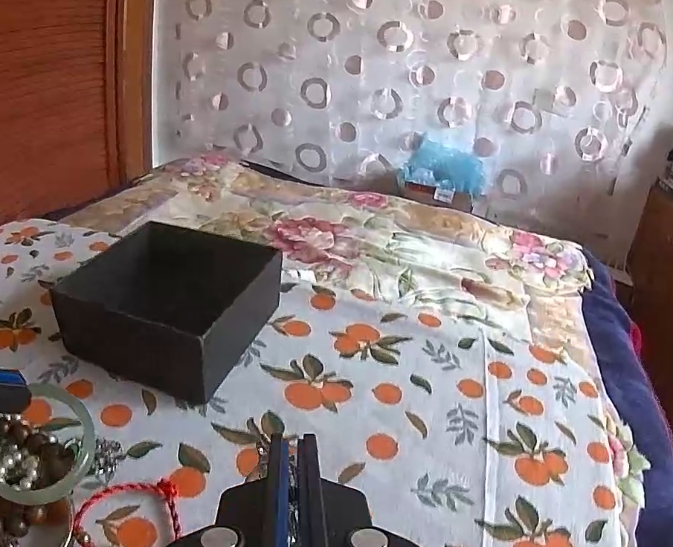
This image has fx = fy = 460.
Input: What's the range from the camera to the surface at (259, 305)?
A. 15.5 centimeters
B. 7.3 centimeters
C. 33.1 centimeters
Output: C
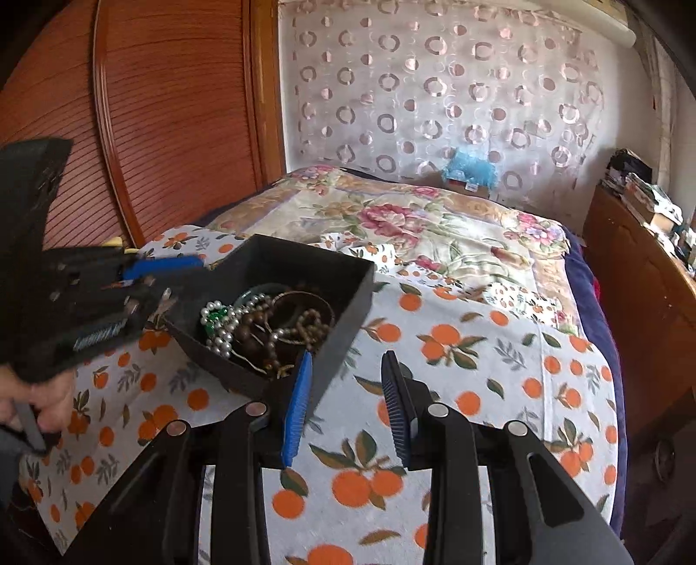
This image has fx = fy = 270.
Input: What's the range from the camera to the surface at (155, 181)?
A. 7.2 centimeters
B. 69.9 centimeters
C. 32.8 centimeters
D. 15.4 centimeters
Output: B
